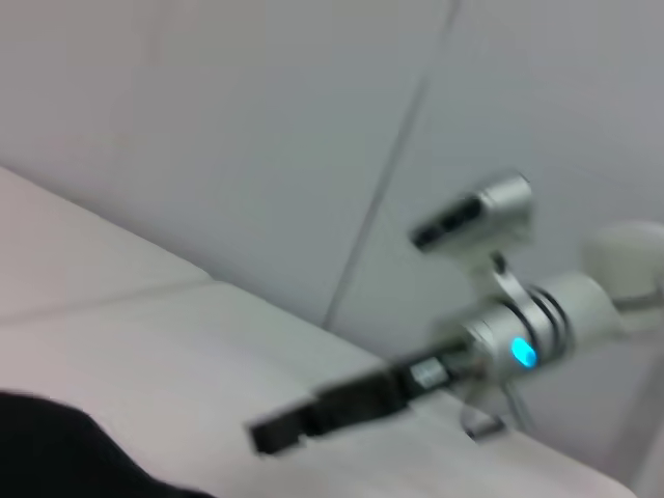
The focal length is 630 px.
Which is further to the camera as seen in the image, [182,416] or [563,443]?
[563,443]

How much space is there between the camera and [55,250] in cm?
69.6

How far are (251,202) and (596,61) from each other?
0.460 meters

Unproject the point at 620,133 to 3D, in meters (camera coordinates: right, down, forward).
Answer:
(0.341, -0.138, 0.735)

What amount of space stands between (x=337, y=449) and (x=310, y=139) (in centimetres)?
44.0

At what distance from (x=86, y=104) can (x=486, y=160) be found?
560 millimetres

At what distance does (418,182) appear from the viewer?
80.5 cm

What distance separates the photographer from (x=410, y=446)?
0.597m

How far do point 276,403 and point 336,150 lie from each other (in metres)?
0.379

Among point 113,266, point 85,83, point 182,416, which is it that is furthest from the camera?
point 85,83

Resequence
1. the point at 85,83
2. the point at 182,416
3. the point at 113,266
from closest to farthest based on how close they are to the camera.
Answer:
1. the point at 182,416
2. the point at 113,266
3. the point at 85,83

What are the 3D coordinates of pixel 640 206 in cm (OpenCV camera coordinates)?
(36.6, -5.3, 74.1)

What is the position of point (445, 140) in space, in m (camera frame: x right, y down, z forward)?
(0.150, -0.140, 0.790)

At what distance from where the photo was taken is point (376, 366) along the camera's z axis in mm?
782

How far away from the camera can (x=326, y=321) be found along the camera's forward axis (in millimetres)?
857

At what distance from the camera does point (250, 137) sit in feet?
2.812

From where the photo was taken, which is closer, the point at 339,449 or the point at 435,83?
the point at 339,449

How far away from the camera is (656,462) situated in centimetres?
77.0

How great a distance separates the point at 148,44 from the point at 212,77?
0.335 ft

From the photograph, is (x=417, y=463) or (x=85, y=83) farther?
(x=85, y=83)

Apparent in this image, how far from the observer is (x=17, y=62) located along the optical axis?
3.016 ft

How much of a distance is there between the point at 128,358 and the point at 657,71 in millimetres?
641

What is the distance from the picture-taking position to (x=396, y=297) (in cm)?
83.1
